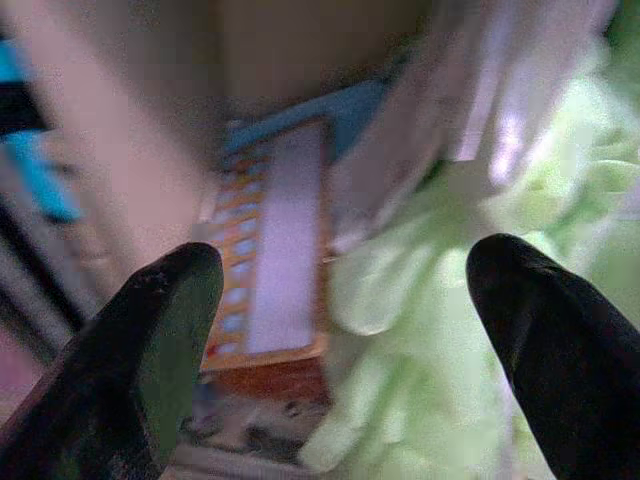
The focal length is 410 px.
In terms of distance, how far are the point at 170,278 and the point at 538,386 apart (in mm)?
70

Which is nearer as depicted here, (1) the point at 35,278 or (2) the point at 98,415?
(2) the point at 98,415

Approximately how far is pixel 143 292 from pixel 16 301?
0.337m

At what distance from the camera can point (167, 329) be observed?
68 millimetres

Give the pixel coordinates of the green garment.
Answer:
(450,331)

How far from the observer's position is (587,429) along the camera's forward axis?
0.062 m

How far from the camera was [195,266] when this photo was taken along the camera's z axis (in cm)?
8.4

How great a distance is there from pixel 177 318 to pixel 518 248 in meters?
0.071

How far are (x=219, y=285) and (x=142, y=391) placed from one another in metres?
0.044

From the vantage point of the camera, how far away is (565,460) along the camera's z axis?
0.066 metres

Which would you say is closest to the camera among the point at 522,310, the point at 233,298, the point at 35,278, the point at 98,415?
the point at 98,415

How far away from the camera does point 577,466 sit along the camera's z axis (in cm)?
6.4

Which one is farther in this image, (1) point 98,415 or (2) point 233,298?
(2) point 233,298

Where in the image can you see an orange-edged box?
[271, 271]

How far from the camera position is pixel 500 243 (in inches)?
3.63

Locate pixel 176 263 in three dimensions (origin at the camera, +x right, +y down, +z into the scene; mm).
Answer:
(-29, 4, 81)

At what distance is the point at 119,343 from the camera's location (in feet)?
0.200

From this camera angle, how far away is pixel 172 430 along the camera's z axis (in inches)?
2.96

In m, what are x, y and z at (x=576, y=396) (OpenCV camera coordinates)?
(0.040, 0.024, 0.064)
